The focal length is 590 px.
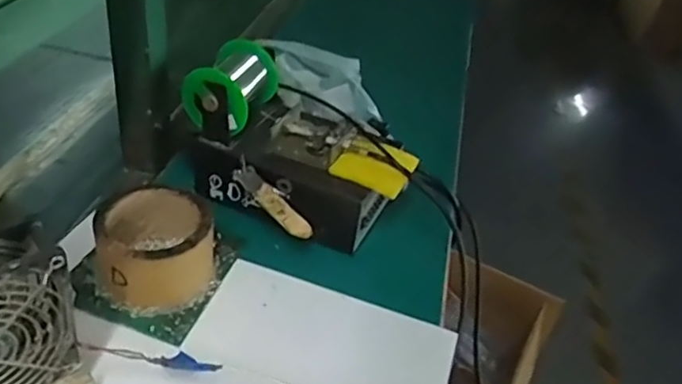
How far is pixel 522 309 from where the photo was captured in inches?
45.08

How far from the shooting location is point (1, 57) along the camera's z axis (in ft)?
2.752

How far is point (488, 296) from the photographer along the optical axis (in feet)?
3.803

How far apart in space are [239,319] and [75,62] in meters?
0.584

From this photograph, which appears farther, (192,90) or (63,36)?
(63,36)

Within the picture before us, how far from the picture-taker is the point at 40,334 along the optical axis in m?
0.345

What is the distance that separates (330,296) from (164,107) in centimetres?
25.4

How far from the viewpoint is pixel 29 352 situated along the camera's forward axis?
348mm

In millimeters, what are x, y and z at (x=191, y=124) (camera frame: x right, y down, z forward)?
(-149, -66, 569)

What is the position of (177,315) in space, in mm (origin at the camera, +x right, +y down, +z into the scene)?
(-135, 101, 472)

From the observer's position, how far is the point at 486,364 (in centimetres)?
119.6

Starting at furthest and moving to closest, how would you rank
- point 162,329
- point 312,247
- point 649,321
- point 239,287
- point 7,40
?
point 649,321 → point 7,40 → point 312,247 → point 239,287 → point 162,329

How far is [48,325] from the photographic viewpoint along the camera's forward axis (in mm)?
345

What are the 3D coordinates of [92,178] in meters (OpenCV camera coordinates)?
(-0.271, -0.015, 0.615)

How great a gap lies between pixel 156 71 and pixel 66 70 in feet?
1.333

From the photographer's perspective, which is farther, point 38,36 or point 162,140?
point 38,36

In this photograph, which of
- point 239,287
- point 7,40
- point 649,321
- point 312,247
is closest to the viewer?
point 239,287

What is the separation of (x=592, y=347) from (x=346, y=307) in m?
1.438

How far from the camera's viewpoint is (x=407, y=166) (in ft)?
1.843

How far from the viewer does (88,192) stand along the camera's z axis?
0.608 m

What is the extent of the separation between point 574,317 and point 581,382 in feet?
0.946

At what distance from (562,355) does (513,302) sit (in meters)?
0.596

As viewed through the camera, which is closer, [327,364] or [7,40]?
[327,364]
